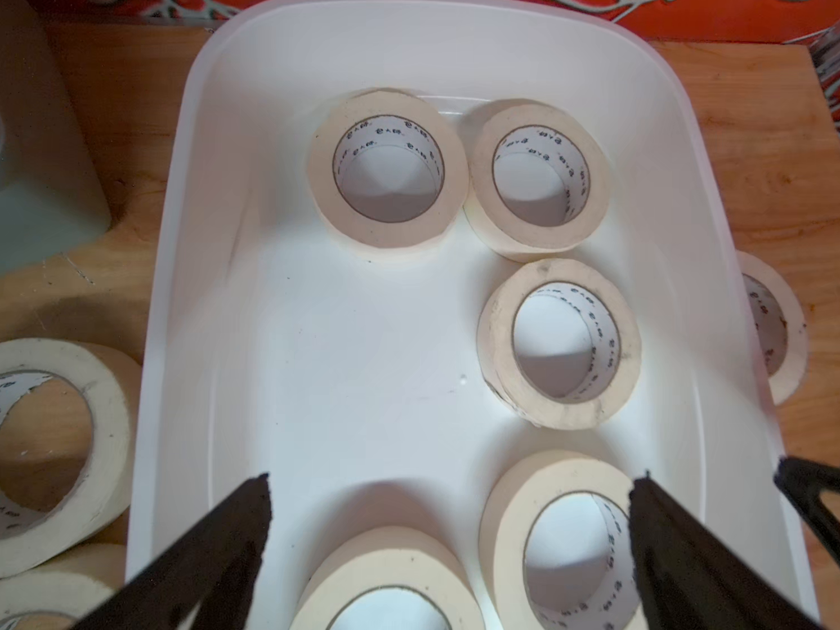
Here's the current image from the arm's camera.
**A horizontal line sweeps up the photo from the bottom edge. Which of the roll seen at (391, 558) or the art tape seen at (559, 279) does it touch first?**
the roll

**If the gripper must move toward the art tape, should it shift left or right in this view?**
right

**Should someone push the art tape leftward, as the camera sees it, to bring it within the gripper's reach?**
yes

